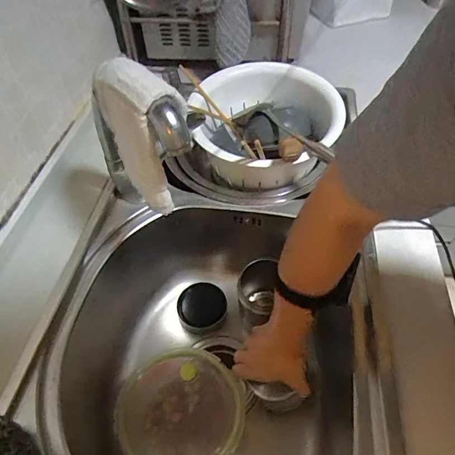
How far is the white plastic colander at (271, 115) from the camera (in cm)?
65.9
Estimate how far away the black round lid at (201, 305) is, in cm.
69.4
